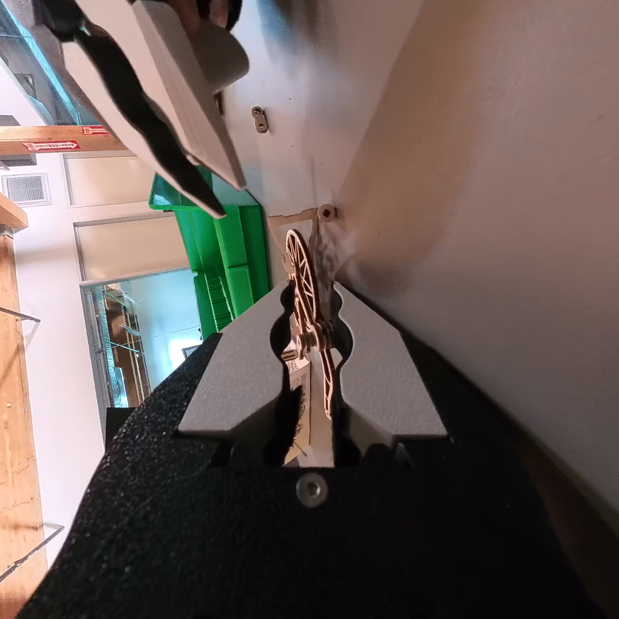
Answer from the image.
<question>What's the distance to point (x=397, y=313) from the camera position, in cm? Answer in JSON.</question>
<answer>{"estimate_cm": 10.7}</answer>
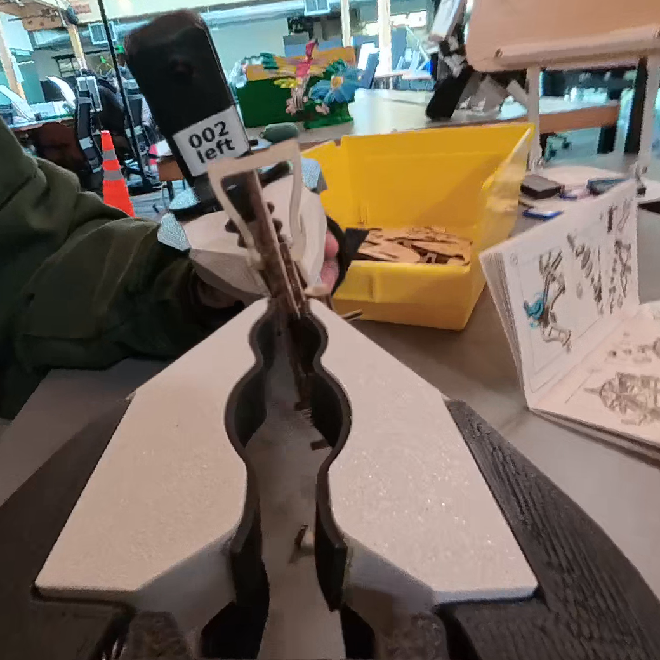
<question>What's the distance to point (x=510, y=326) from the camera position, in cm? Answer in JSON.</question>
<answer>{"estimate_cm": 27.1}</answer>
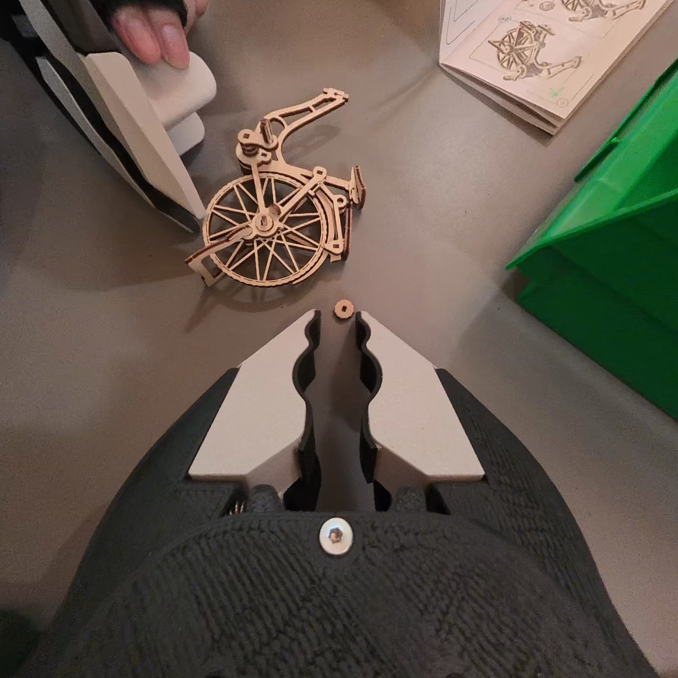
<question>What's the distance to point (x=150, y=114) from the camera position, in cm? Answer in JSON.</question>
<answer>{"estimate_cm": 12.4}</answer>
